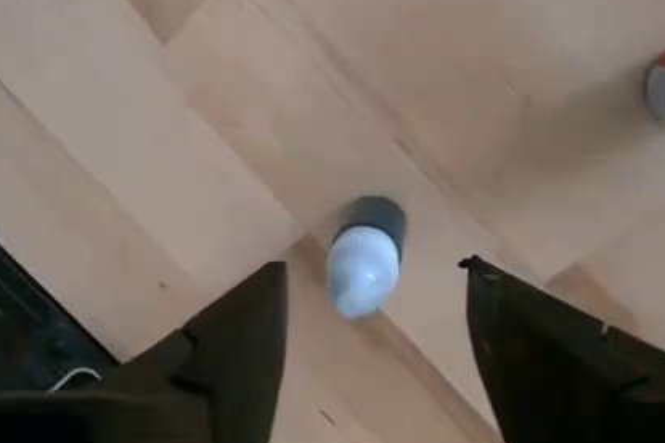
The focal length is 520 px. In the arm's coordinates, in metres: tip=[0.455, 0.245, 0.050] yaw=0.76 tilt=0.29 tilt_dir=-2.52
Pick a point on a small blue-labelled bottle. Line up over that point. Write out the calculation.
Small blue-labelled bottle: at (365, 254)
Where the gripper would land: (402, 238)
Gap right in the picture: about -0.008 m
Gap up in the picture: about -0.001 m
Picture right, in the arm's axes = (cos(yaw), sin(yaw)) = (cos(0.76), sin(0.76)) = (0.725, 0.689)
Picture up, in the arm's axes = (-sin(yaw), cos(yaw)) = (-0.689, 0.725)
Move = gap right * picture right + gap up * picture up = -0.008 * (0.725, 0.689) + (-0.001) * (-0.689, 0.725) = (-0.005, -0.006) m
Goal = tip + move = (0.455, 0.245) + (-0.005, -0.006) = (0.450, 0.239) m
Length of the move = sqrt((-0.005)^2 + (-0.006)^2) = 0.008 m
Lined up before moving (within 0.02 m)? 0.008 < 0.02, so yes
